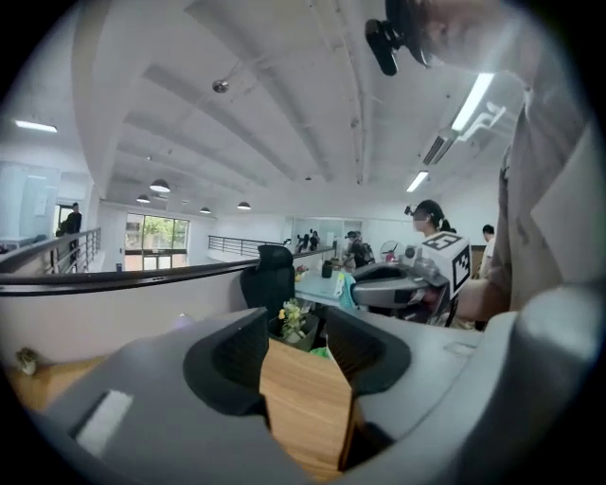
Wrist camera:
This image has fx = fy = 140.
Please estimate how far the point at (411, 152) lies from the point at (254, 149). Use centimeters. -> Between the point at (411, 152) and the point at (254, 149), the distance is 396.4 cm.
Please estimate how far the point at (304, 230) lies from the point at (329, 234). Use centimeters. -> Between the point at (304, 230) and the point at (329, 234), the distance is 99.7 cm.
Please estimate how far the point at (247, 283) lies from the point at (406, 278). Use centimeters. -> Between the point at (247, 283) and the point at (406, 278), the distance is 79.4 cm.
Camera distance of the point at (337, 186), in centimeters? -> The z-distance from the camera to the point at (337, 186) is 506.7 cm.
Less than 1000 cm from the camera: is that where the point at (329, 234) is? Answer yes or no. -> yes
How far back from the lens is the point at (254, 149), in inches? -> In this image, the depth of the point at (254, 149) is roughly 132.5 in.
